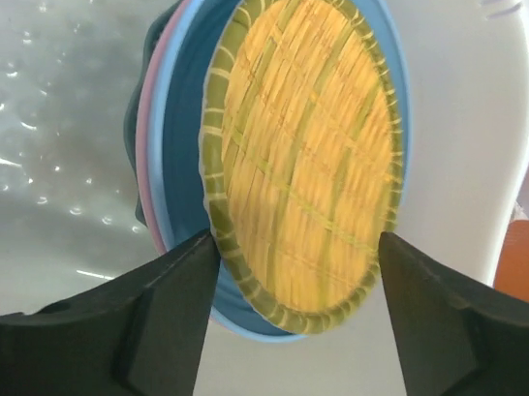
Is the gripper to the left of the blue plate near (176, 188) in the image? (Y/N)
N
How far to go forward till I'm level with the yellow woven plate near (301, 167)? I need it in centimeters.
5.5 centimetres
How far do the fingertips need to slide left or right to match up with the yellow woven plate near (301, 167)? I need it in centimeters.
0.1 centimetres right
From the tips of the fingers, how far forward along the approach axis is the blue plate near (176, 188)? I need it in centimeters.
1.4 centimetres
